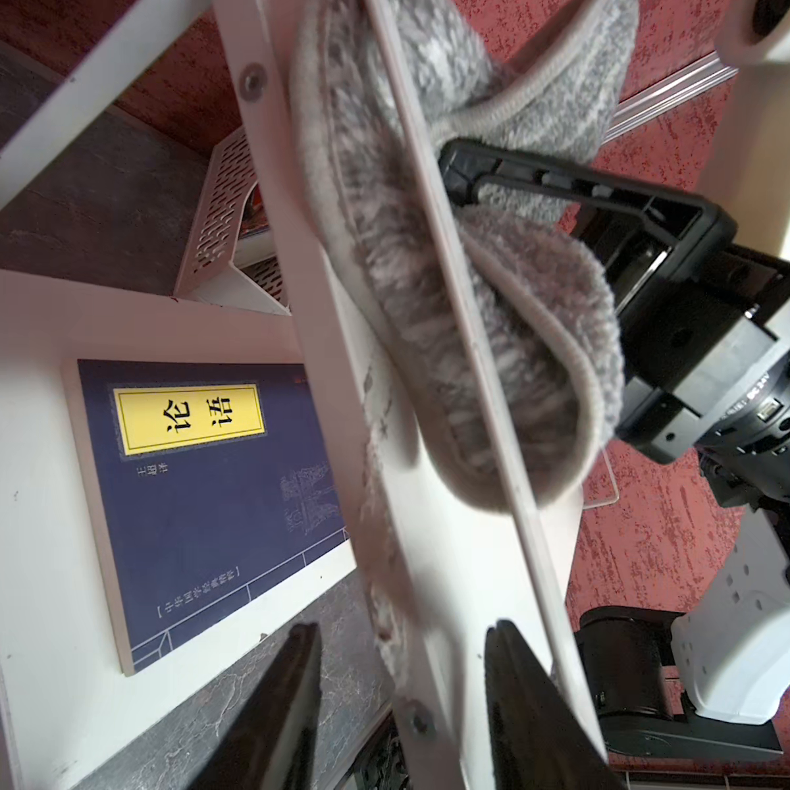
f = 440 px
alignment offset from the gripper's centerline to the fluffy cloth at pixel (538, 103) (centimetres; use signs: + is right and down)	3.6, -9.9
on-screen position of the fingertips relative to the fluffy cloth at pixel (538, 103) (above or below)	below
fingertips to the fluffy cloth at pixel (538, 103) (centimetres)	13.0
